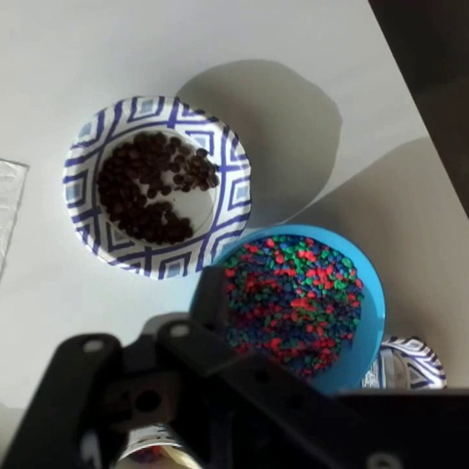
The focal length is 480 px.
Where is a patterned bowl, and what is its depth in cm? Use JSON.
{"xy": [217, 209], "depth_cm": 42.9}
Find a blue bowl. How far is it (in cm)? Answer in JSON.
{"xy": [341, 378], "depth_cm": 44.1}
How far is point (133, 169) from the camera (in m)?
0.41
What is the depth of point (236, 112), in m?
0.42
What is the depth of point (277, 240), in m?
0.41
